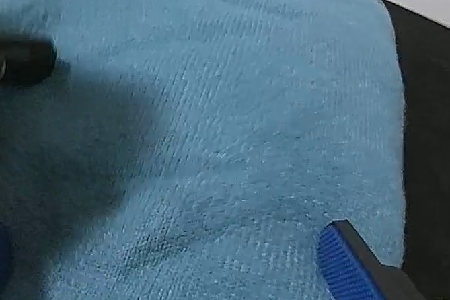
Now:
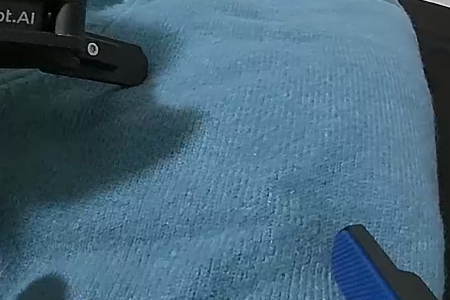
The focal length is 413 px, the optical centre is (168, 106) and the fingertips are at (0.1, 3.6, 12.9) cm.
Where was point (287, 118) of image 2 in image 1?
[267, 79]
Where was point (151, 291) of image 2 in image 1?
[125, 227]
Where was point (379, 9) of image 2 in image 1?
[362, 2]
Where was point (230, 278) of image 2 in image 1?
[201, 219]
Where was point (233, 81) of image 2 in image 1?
[218, 39]
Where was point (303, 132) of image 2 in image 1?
[282, 92]
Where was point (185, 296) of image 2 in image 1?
[158, 234]
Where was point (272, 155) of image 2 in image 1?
[250, 110]
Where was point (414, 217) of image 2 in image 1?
[382, 185]
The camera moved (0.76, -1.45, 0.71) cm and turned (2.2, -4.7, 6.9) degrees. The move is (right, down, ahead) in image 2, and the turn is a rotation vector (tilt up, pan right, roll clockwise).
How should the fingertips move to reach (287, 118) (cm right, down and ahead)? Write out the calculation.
In image 1: (267, 79)
Lens distortion: small
Corrected for the turn = (267, 79) rotated by (-2.2, 4.7, -6.9) degrees = (300, 80)
Disparity in y = 80 - 118 = -38 px
Pixels from centre = 80 - 106 = -26 px
Depth = (focal length · move down - pixels from centre · move ahead) / disparity = (413 · (-1.45) - (-26) · 0.71) / (-38) = (-598.85 - (-18.46)) / (-38) = -580.39 / (-38) = 15.3 cm
Right of the camera = (x - centre x) · depth / focal length = (287 - 168) · 15.3 / 413 = 4.4 cm
Down from the camera = (y - centre y) · depth / focal length = (118 - 106) · 15.3 / 413 = 0.4 cm
From the fingertips = (right, down, depth) - fingertips = (4.4, 0.4, 15.3) - (0.1, 3.6, 12.9) = (4.3, -3.2, 2.4) cm
If I closed now, would that point be between the fingertips? no
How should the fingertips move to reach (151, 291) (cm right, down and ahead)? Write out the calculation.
In image 1: (125, 227)
Lens distortion: too large to triangulate
Depth by eye ≈ 11.5 cm
Right of the camera ≈ -0.5 cm
Down from the camera ≈ 5.5 cm
From the fingertips = (right, down, depth) - fingertips = (-0.5, 5.5, 11.5) - (0.1, 3.6, 12.9) = (-0.6, 1.9, -1.4) cm
If I closed now, would that point be between the fingertips? maybe
